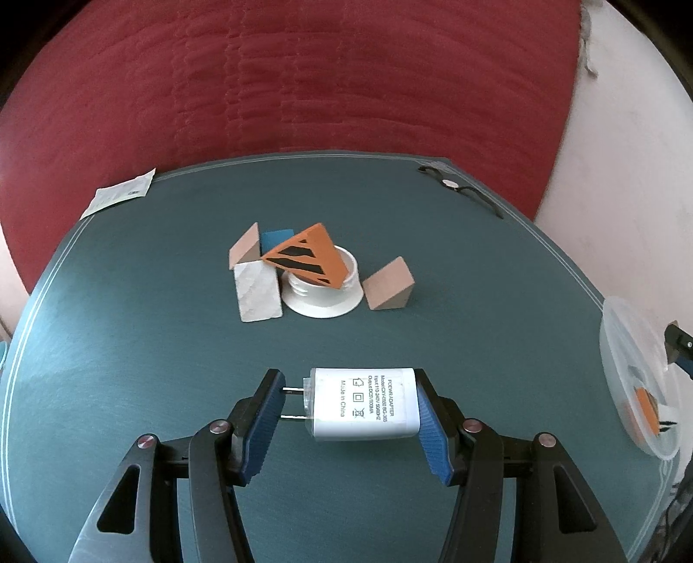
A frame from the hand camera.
How far is the surface at x=533, y=385 away from the surface at x=561, y=328, in centimeters? Return JSON.

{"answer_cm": 9.7}

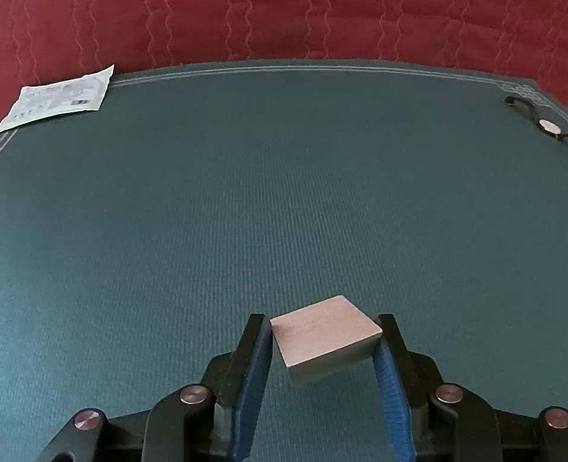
How far is the surface at x=119, y=63 away from the surface at x=353, y=385, in centimeters? Return JSON.

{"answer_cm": 44.8}

